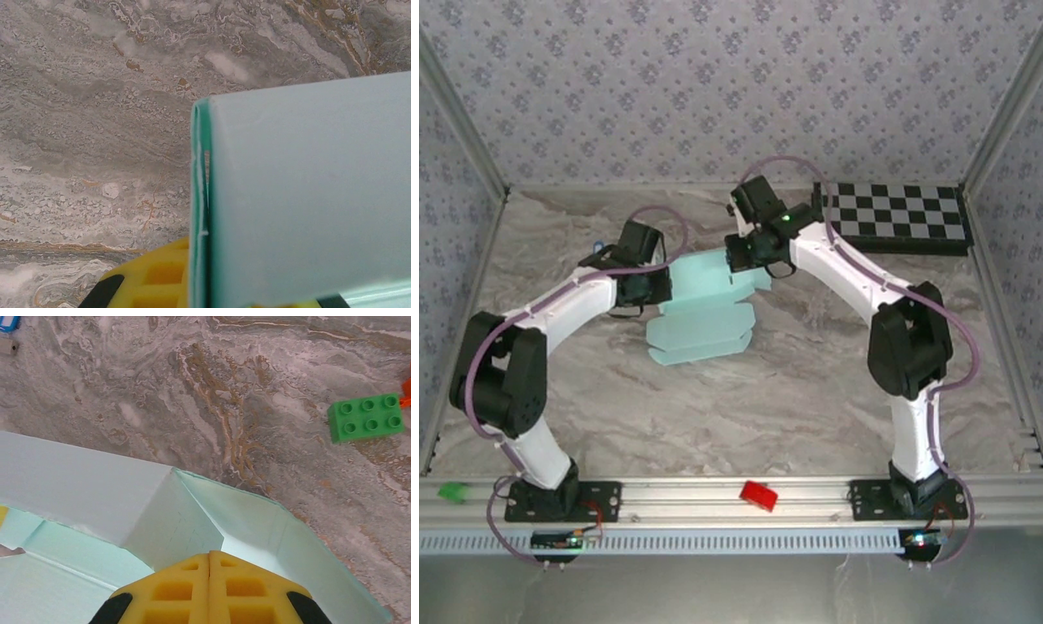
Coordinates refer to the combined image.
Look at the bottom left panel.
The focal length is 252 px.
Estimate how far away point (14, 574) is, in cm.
19.5
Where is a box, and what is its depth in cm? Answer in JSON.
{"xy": [83, 476], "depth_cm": 9.9}
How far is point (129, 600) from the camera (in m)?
0.061
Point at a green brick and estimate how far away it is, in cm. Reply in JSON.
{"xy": [366, 417], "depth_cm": 19.7}
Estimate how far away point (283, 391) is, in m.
0.231
